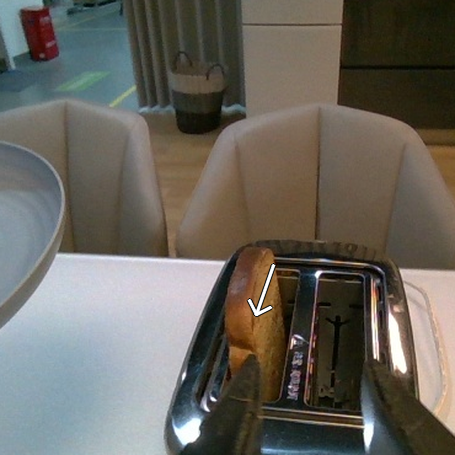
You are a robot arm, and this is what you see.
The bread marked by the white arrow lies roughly 22 centimetres from the fingertips.
